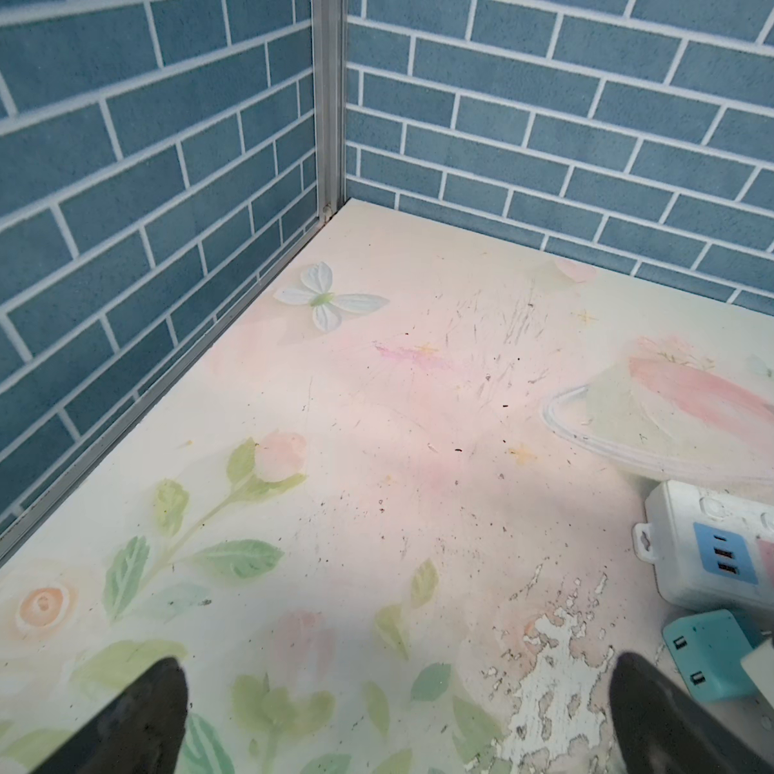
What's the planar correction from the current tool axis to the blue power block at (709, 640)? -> right 18.4 centimetres, down 13.7 centimetres
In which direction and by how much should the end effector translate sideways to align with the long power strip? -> right 22.5 centimetres
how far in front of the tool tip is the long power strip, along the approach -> 15.5 centimetres
